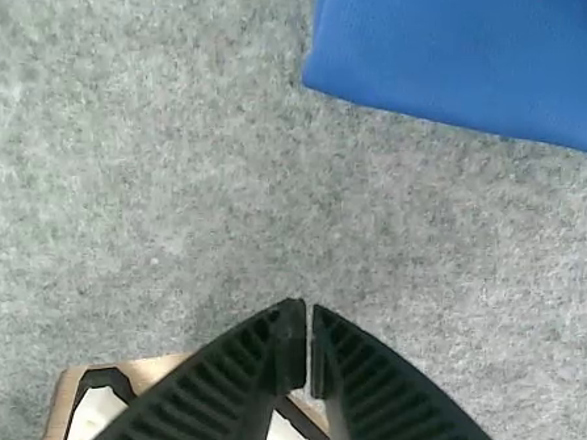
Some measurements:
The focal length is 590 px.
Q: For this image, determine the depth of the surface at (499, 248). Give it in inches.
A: The camera is 8.7 inches from the surface at (499, 248).
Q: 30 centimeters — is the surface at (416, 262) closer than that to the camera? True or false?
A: True
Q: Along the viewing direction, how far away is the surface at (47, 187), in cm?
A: Estimated at 22.6 centimeters.
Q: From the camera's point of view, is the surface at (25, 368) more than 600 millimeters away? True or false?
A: False
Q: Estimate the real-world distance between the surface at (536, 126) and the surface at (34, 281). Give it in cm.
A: Close to 19.7 centimeters.
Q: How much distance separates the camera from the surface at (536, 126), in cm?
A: Maybe 19.5 centimeters.
